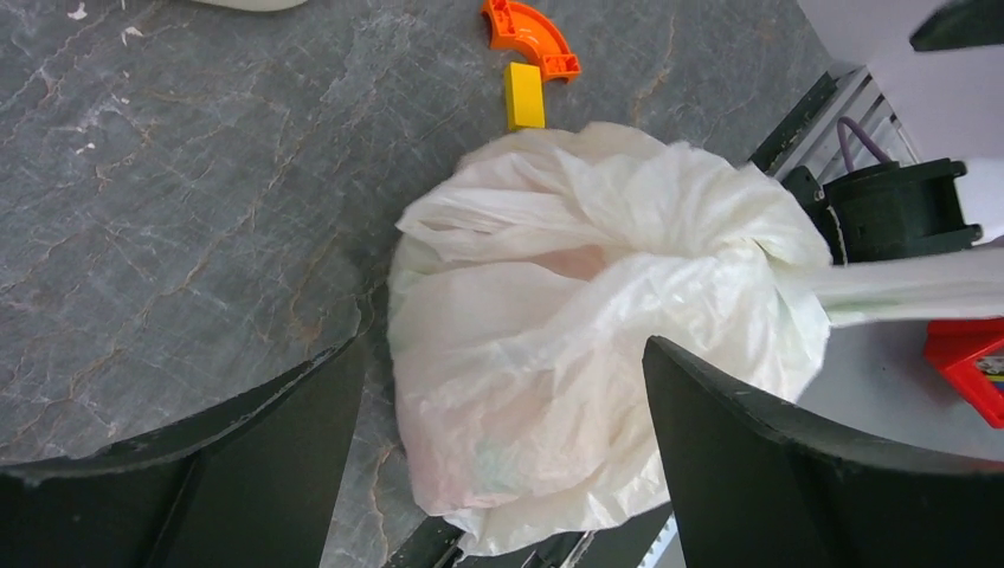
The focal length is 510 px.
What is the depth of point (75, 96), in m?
0.274
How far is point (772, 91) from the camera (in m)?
0.531
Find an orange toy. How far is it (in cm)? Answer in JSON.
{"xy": [525, 32], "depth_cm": 39.1}
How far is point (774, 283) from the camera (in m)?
0.212
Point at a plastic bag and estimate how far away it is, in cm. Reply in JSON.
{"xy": [594, 241], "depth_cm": 22.8}
